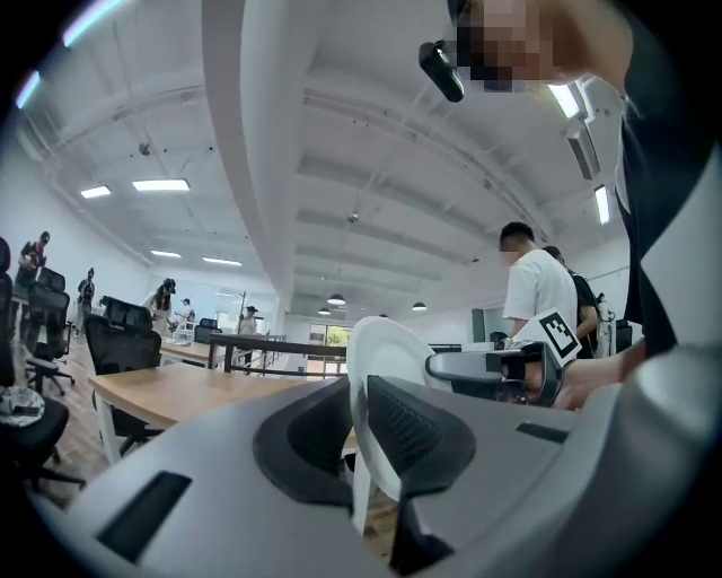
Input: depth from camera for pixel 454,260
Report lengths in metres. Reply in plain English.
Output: The distance from the camera to pixel 454,260 is 5.255 metres.
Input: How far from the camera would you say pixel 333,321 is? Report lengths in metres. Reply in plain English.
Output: The z-distance from the camera to pixel 333,321 is 7.097 metres.
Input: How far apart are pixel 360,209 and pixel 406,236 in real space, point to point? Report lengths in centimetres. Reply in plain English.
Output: The Euclidean distance from pixel 360,209 to pixel 406,236 measures 165.6 centimetres.
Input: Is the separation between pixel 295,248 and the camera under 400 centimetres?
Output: nope
